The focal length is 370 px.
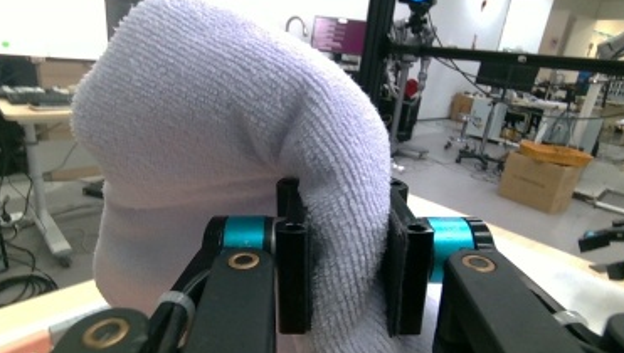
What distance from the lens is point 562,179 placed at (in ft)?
8.604

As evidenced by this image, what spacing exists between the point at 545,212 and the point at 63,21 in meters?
3.135

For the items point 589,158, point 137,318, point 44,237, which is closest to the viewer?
point 137,318

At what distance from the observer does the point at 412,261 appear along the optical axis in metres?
0.076

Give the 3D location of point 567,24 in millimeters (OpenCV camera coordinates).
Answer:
(3084, -1837, 4506)

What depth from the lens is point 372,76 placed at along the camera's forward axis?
5.314ft

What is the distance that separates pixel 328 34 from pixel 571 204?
2686 mm

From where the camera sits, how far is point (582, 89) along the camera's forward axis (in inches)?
153.27

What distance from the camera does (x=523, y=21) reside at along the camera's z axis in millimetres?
4641

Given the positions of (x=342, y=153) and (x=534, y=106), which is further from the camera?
(x=534, y=106)

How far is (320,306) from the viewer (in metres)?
0.080

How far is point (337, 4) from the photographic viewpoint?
382.8cm

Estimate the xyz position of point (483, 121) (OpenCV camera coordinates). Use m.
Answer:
(2.064, -0.657, 4.458)

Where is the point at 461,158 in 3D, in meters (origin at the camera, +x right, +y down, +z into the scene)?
(1.614, -0.189, 3.988)

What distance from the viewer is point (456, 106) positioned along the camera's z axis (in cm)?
526.6

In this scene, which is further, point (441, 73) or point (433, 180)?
point (441, 73)

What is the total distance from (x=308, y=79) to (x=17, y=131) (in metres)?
2.850

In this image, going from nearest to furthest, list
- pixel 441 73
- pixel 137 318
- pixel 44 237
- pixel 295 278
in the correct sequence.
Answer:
pixel 137 318 < pixel 295 278 < pixel 44 237 < pixel 441 73

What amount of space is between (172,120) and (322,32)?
3952mm

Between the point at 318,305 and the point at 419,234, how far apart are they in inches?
1.07

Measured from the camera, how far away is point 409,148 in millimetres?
3991

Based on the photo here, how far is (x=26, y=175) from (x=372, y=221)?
9.363ft

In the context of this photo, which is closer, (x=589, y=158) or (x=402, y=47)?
(x=402, y=47)
